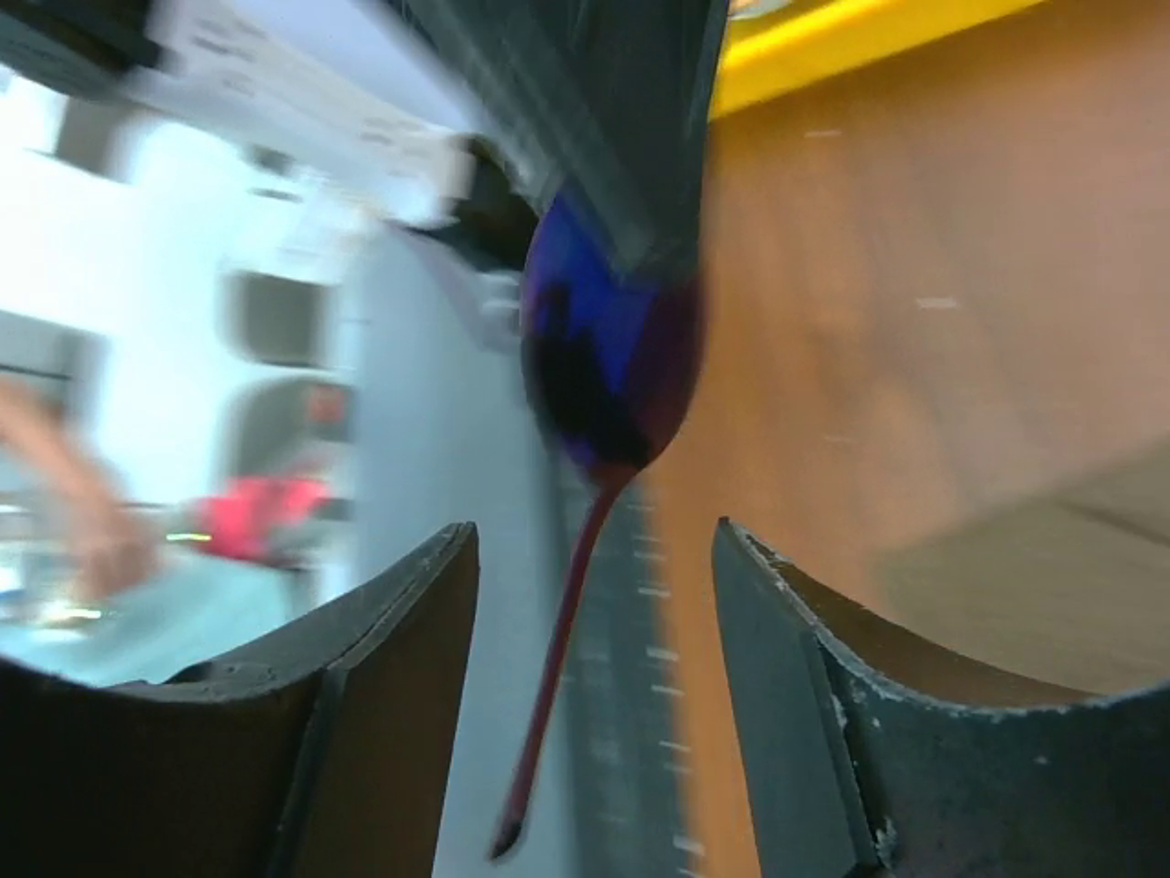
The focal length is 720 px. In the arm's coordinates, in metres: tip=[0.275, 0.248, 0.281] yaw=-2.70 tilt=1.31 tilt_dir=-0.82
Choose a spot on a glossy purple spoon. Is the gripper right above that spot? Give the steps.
Glossy purple spoon: pixel (611, 348)
Spot straight below the gripper: (1016, 603)
Gap right in the image ≈ 0.030 m, after correcting for the viewing angle (in raw pixels, the point is left of the landing spot)
Gap up in the image ≈ 0.026 m
Image right, in the arm's axes = (cos(yaw), sin(yaw)) = (cos(-2.70), sin(-2.70)) = (-0.904, -0.427)
Image up, in the arm's axes = (-sin(yaw), cos(yaw)) = (0.427, -0.904)
Move = gap right * image right + gap up * image up = 0.030 * (-0.904, -0.427) + 0.026 * (0.427, -0.904) = (-0.016, -0.036) m
Goal = tip + move = (0.275, 0.248) + (-0.016, -0.036) = (0.259, 0.212) m
Distance to move = sqrt((-0.016)^2 + (-0.036)^2) = 0.039 m
Lined up (within 0.02 m)? 0.039 >= 0.02, so no
